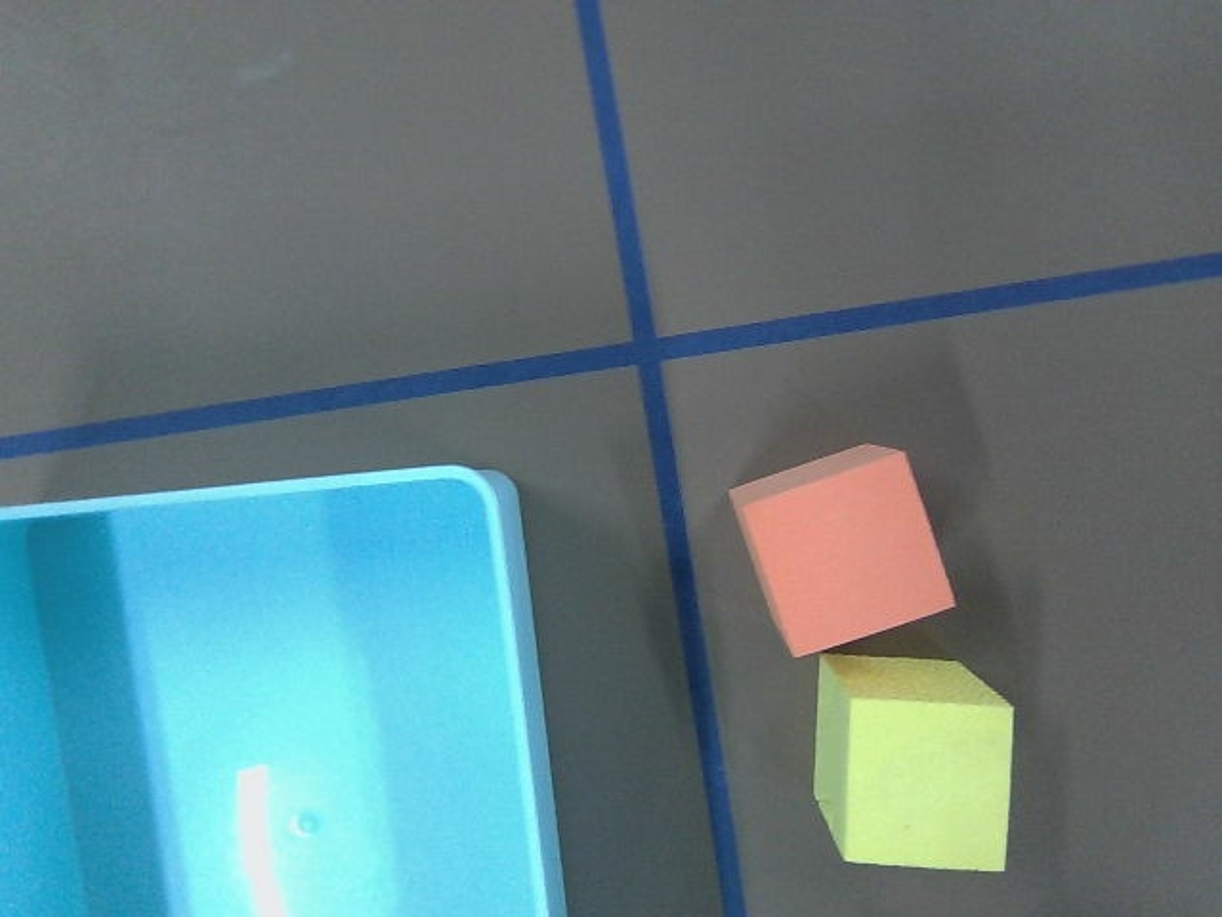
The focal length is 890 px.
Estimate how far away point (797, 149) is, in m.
0.370
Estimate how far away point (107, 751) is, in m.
0.404
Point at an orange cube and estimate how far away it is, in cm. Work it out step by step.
Pixel: (837, 533)
Edge pixels: (758, 575), (927, 519)
Size in pixels = sqrt((927 - 758)^2 + (575 - 519)^2) = 178 px
Actual size ≈ 6.4 cm
Distance from the camera = focal length * actual size / size in pixels = 890 * 6.4 / 178 = 32.0 cm
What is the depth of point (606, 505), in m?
0.387
